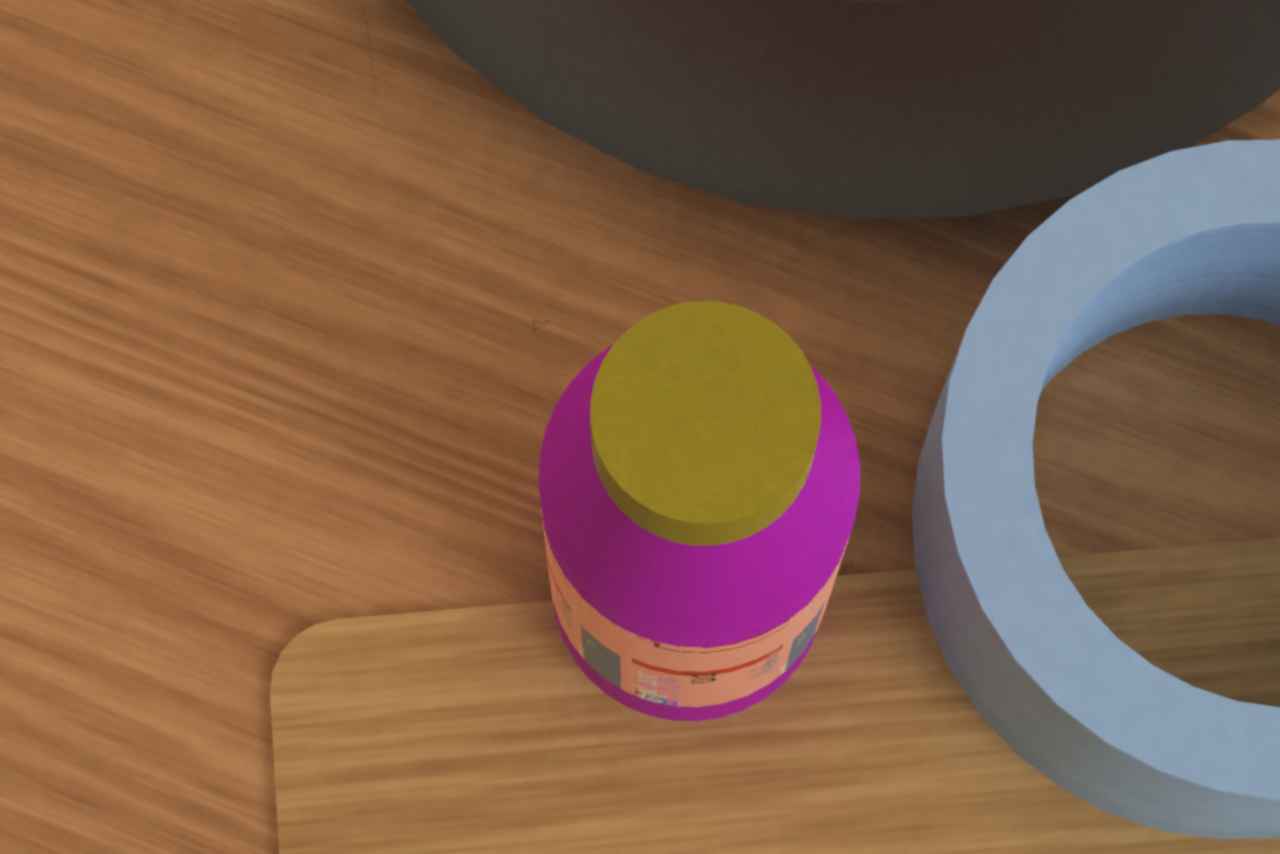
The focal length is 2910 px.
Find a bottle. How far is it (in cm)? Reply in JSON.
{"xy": [696, 510], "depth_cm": 37.4}
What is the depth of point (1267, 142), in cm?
45.4
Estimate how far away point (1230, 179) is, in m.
0.45
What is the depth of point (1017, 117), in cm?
49.3
